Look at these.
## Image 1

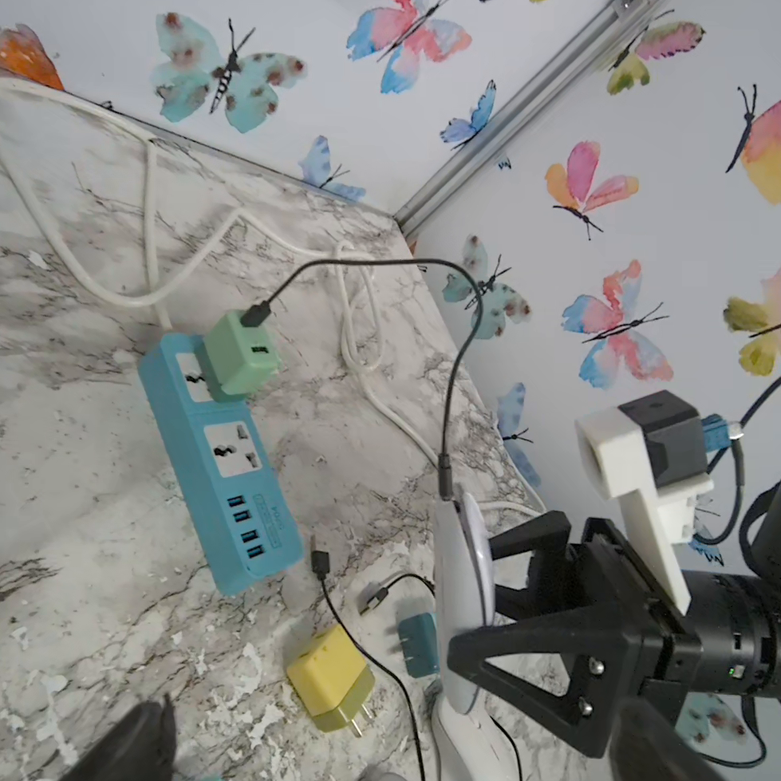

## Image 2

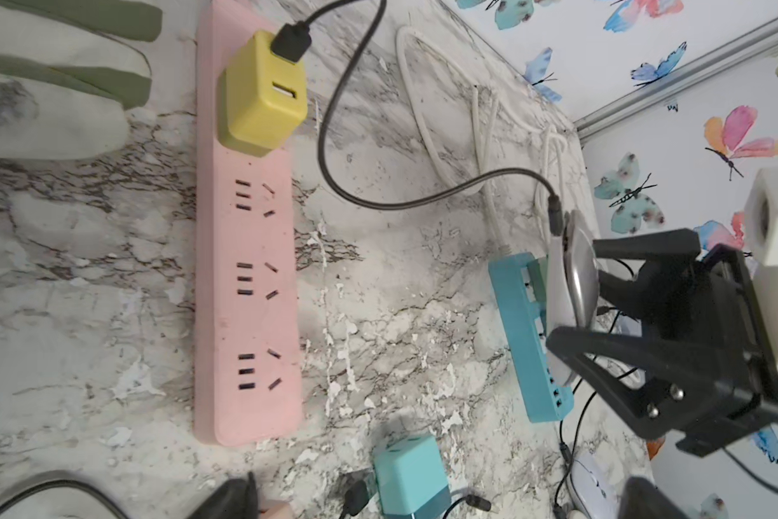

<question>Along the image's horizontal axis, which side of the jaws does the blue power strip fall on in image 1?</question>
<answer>Left.</answer>
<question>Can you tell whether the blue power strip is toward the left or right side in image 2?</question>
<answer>Right.</answer>
